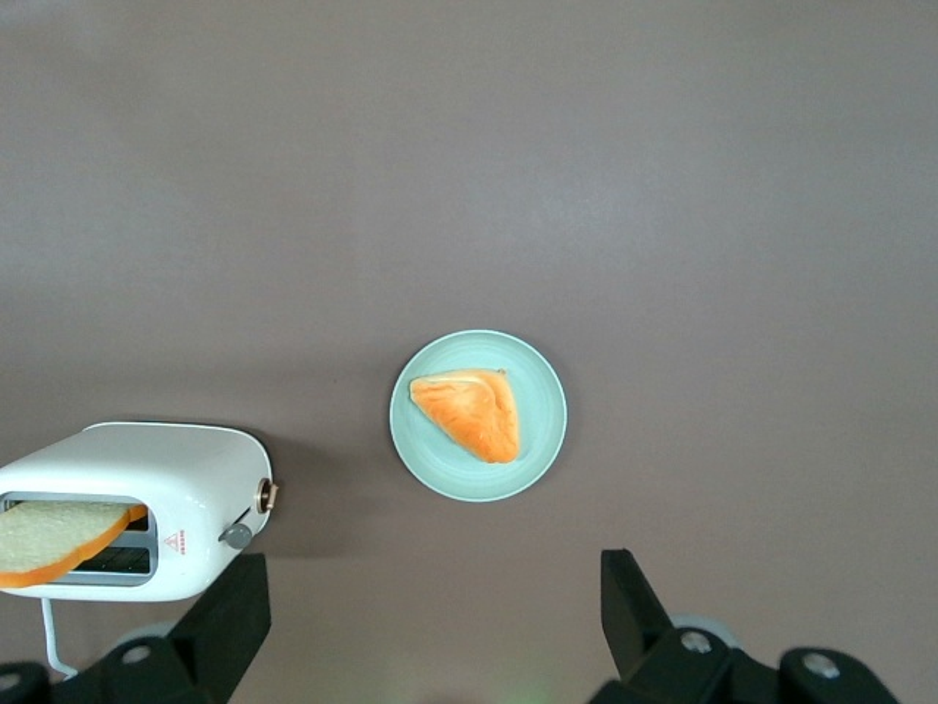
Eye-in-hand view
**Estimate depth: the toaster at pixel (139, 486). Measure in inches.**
19.8 in

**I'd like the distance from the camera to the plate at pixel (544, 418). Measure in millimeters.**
651 mm

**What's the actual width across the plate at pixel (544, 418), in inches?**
8.0 in

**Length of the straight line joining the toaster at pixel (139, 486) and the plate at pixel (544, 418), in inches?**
16.2 in

